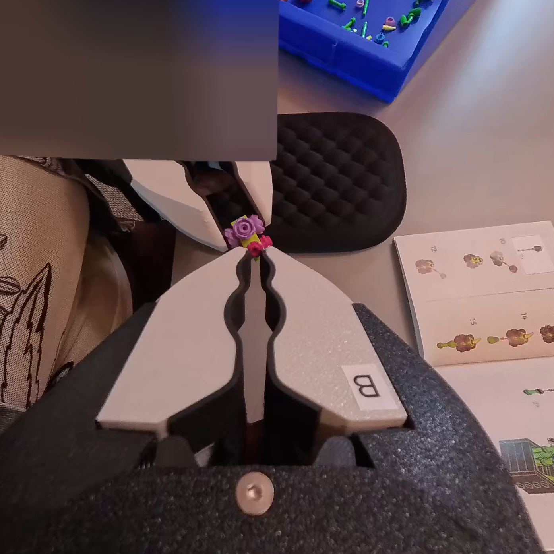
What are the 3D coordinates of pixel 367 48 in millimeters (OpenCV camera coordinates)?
(69, -179, 250)

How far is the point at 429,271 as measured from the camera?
24.7cm

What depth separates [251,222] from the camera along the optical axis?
14.8 cm

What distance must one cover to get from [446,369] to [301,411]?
19.8 centimetres

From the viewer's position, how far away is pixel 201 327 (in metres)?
0.086

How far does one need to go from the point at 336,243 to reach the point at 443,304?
0.088m

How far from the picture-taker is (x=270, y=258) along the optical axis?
117 mm

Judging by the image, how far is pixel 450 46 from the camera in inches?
12.34

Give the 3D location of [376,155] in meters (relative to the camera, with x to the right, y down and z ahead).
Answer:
(0.079, -0.098, 0.261)

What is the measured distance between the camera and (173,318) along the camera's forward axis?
88 mm

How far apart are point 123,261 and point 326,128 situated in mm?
204

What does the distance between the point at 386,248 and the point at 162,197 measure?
0.181 m

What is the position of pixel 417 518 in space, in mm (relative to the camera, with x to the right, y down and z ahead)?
(21, 36, 49)

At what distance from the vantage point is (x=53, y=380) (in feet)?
0.674

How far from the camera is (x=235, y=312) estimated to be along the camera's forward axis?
98 millimetres

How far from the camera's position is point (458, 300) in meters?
0.239
